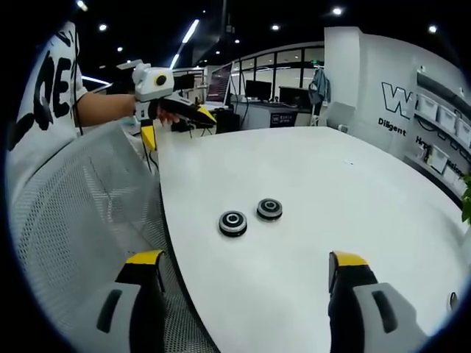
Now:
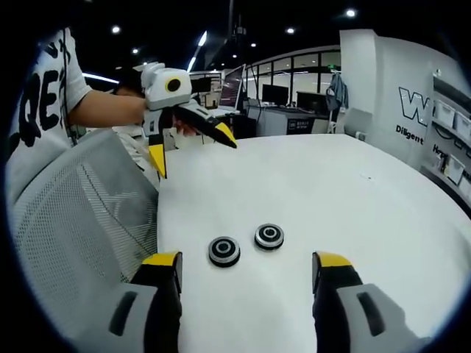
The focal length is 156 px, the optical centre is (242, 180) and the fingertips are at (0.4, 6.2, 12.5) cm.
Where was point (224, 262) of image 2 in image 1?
[234, 231]
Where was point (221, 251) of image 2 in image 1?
[231, 222]
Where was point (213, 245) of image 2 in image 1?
[223, 218]
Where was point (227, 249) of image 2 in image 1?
[236, 220]
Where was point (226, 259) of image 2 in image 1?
[236, 229]
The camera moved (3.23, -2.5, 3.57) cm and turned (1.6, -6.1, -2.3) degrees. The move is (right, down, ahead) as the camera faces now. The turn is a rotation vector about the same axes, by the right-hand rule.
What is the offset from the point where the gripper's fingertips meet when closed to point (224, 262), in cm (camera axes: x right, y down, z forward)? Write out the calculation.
Match in image 1: (234, 231)
Lens distortion: too large to triangulate
Depth by eye ~ 17.8 cm
Right of the camera ~ -2.3 cm
Down from the camera ~ 10.4 cm
Offset = (right, down, depth) - fingertips = (-2.3, 10.4, 17.8) - (0.4, 6.2, 12.5) = (-2.7, 4.2, 5.3) cm
Between the fingers? no
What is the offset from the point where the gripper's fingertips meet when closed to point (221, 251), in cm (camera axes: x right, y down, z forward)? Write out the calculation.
Match in image 1: (231, 222)
Lens distortion: small
With the camera's turn undone = (231, 222) rotated by (-1.6, 6.1, 2.3) degrees = (246, 226)
Parallax in x = 246 - 221 = 25 px
Pixels from centre = 246 - 242 = 4 px
Depth = (focal length * move right - pixels from centre * move ahead) / parallax = (156 * 3.23 - 4 * 3.57) / 25 = (503.88 - 14.28) / 25 = 489.6 / 25 = 19.6 cm
Right of the camera ~ -2.8 cm
Down from the camera ~ 9.7 cm
Offset = (right, down, depth) - fingertips = (-2.8, 9.7, 19.6) - (0.4, 6.2, 12.5) = (-3.2, 3.5, 7.1) cm
Between the fingers? no
